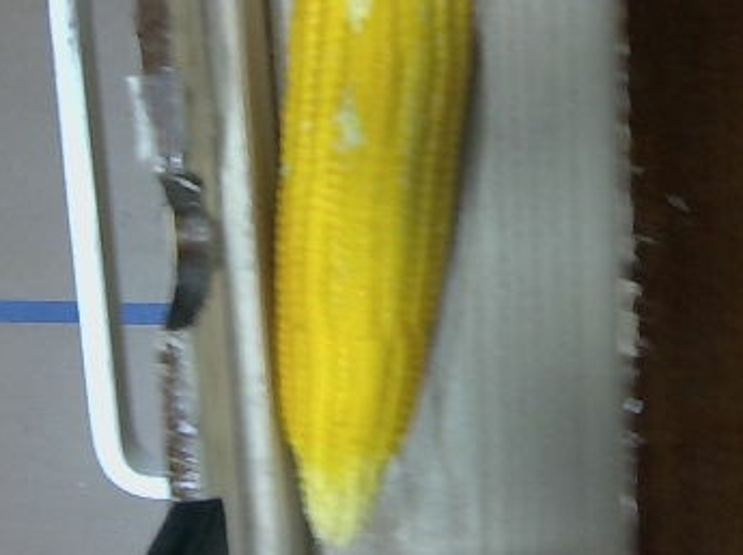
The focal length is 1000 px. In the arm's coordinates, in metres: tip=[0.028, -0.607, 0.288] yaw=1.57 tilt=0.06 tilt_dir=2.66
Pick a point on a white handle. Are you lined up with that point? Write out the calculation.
White handle: at (128, 465)
Spot straight below the gripper: (476, 308)
Error right in the picture ≈ -0.153 m
Error up in the picture ≈ -0.095 m
Picture right, in the arm's axes = (cos(yaw), sin(yaw)) = (cos(1.57), sin(1.57)) = (0.001, 1.000)
Picture up, in the arm's axes = (-sin(yaw), cos(yaw)) = (-1.000, 0.001)
Move = error right * picture right + error up * picture up = -0.153 * (0.001, 1.000) + (-0.095) * (-1.000, 0.001) = (0.095, -0.153) m
Goal = tip + move = (0.028, -0.607) + (0.095, -0.153) = (0.123, -0.760) m
Length of the move = sqrt(0.095^2 + (-0.153)^2) = 0.180 m
Lined up (within 0.02 m)? 0.180 >= 0.02, so no
